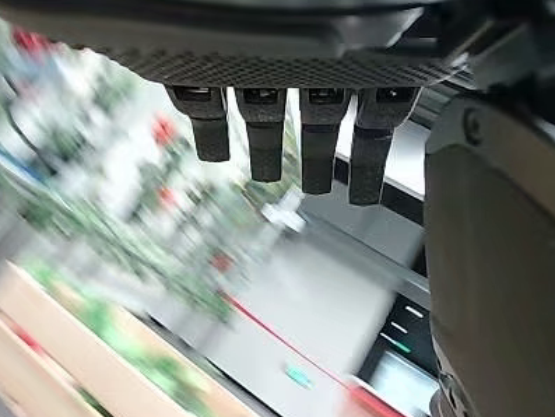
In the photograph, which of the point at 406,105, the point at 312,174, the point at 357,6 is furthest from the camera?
the point at 312,174

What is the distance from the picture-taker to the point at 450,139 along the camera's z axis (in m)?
0.067

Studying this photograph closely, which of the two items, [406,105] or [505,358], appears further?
[406,105]

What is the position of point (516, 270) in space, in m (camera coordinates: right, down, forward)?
(0.035, 0.009, 0.061)

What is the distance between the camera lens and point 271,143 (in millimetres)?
157

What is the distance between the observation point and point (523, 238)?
0.058m

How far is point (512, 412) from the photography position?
0.235 ft

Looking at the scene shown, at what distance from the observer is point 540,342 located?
60 millimetres

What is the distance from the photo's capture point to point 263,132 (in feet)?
0.480

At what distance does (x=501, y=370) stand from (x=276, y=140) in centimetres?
10.5

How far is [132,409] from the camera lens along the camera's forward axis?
552 millimetres

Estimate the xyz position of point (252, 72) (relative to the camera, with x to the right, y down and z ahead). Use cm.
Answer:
(-0.5, -2.6, 8.1)

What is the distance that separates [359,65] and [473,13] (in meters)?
0.025

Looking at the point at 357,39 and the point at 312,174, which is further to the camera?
the point at 312,174

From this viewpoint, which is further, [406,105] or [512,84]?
[406,105]

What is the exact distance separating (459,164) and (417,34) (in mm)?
21

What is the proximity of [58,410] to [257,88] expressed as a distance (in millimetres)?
620

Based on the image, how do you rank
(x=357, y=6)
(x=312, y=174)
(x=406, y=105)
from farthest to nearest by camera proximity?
(x=312, y=174) > (x=406, y=105) > (x=357, y=6)

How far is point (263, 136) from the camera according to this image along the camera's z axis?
15.0 cm

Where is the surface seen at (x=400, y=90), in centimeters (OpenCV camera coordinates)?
(3.2, -3.0, 10.9)

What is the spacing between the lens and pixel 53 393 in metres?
0.577

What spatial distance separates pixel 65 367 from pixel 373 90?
629 millimetres
